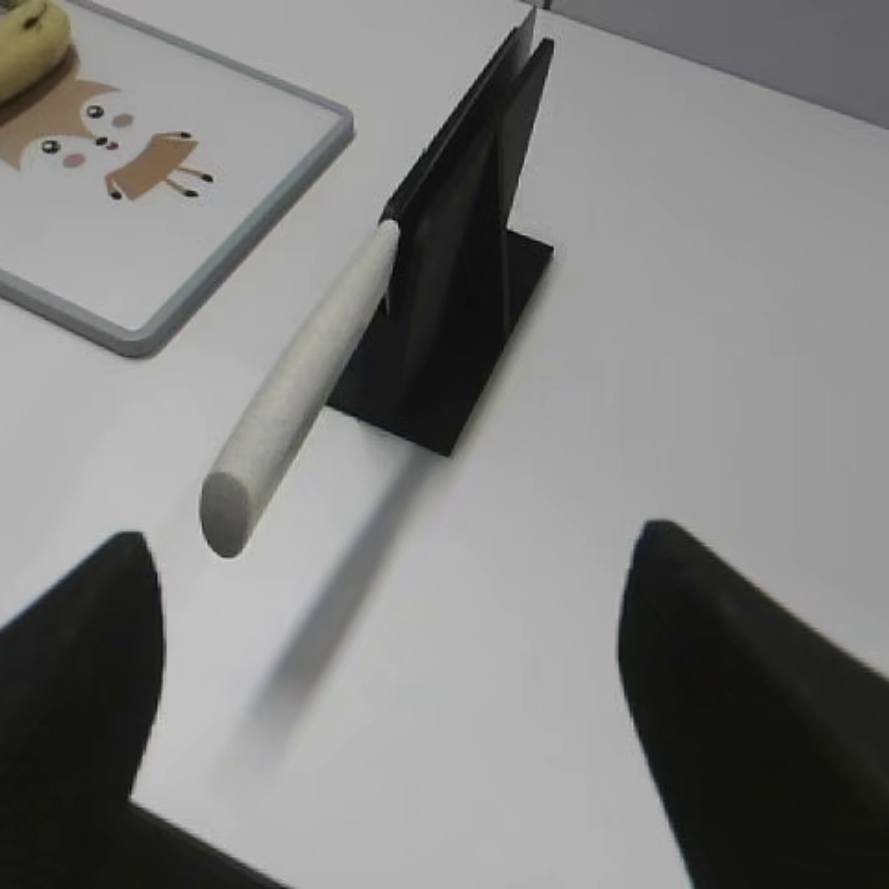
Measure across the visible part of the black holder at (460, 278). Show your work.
Physical span: about 18.9 cm
Opposite edges: (376, 423), (551, 59)
Span in the image = sqrt((551 - 376)^2 + (423 - 59)^2) = 404 px
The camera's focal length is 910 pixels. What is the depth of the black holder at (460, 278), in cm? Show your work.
Depth = focal length * physical span / span in the image = 910 * 18.9 / 404 = 42.6 cm
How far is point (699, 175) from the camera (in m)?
0.570
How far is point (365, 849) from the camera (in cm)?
32.2
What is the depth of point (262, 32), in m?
0.601
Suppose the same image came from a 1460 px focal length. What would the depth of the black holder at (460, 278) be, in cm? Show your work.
Depth = focal length * physical span / span in the image = 1460 * 18.9 / 404 = 68.3 cm
